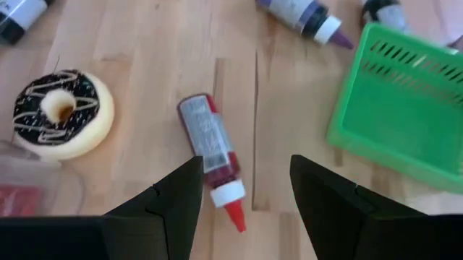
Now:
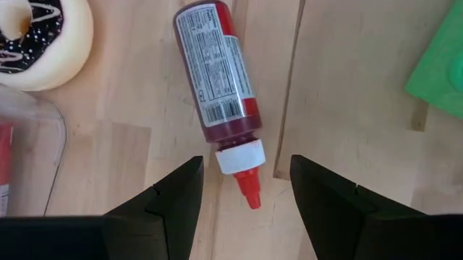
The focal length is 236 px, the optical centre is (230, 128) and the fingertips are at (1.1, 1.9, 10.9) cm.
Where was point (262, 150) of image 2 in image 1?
[242, 186]
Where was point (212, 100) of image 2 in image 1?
[207, 154]
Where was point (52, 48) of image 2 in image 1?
[87, 126]
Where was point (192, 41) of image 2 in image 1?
[192, 118]
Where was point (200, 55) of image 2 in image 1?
[197, 126]
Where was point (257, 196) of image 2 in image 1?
[243, 222]
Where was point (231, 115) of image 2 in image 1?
[220, 163]
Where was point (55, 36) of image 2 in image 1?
[91, 118]
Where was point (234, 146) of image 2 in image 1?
[223, 184]
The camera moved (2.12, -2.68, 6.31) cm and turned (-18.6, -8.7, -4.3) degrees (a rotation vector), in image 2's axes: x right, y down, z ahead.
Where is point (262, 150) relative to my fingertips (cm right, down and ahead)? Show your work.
Match in image 1: (242, 186)
Lens distortion: small
Corrected for the turn = (242, 186) rotated by (18.6, 8.7, 4.3) degrees = (276, 111)
Parallax in y = 111 - 150 = -39 px
Pixels from centre = 111 - 128 = -17 px
Depth = (focal length * move down - pixels from centre * move ahead) / parallax = (236 * (-2.68) - (-17) * 6.31) / (-39) = (-632.48 - (-107.27)) / (-39) = -525.21 / (-39) = 13.5 cm
Right of the camera = (x - centre x) * depth / focal length = (262 - 230) * 13.5 / 236 = 1.8 cm
Down from the camera = (y - centre y) * depth / focal length = (150 - 128) * 13.5 / 236 = 1.3 cm
From the fingertips = (right, down, depth) - fingertips = (1.8, 1.3, 13.5) - (1.1, 1.9, 10.9) = (0.7, -0.6, 2.6) cm
Between the fingers? no
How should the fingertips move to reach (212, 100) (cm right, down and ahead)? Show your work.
Match in image 1: (207, 154)
Lens distortion: small
Corrected for the turn = (207, 154) rotated by (18.6, 8.7, 4.3) degrees = (244, 76)
Parallax in x = 244 - 212 = 32 px
Pixels from centre = 244 - 230 = 14 px
Depth = (focal length * move right - pixels from centre * move ahead) / parallax = (236 * 2.12 - 14 * 6.31) / 32 = (500.32 - 88.34) / 32 = 411.98 / 32 = 12.9 cm
Right of the camera = (x - centre x) * depth / focal length = (212 - 230) * 12.9 / 236 = -1.0 cm
Down from the camera = (y - centre y) * depth / focal length = (100 - 128) * 12.9 / 236 = -1.5 cm
From the fingertips = (right, down, depth) - fingertips = (-1.0, -1.5, 12.9) - (1.1, 1.9, 10.9) = (-2.1, -3.4, 2.0) cm
Between the fingers? no
